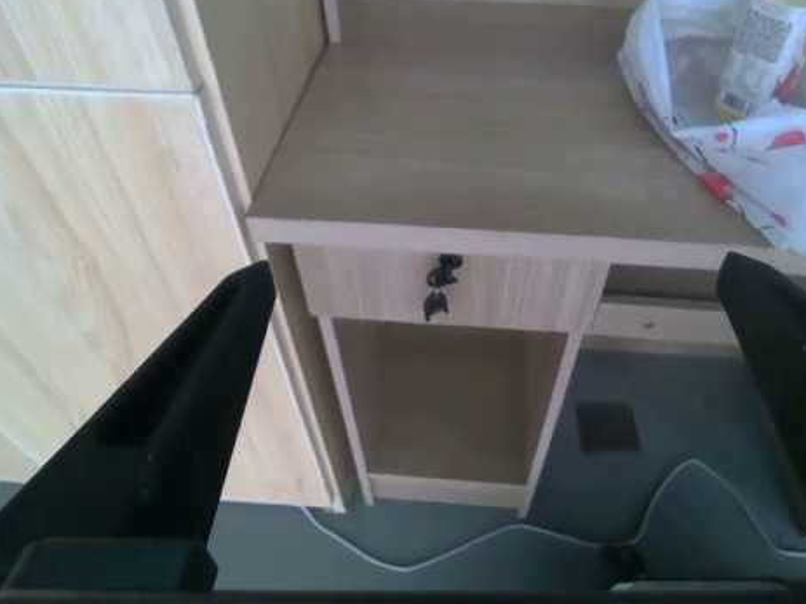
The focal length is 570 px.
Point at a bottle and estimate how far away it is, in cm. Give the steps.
Pixel: (785, 14)
Edges: (739, 33), (805, 59)
Size in the image = √((805 - 739)² + (59 - 33)²) = 71 px
Actual size ≈ 6.5 cm
Distance from the camera = focal length × actual size / size in the image = 570 × 6.5 / 71 = 52.2 cm
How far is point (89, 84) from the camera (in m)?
0.41
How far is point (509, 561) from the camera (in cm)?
98.1
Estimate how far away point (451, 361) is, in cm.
109.7
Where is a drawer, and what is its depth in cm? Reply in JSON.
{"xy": [516, 293], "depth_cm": 55.5}
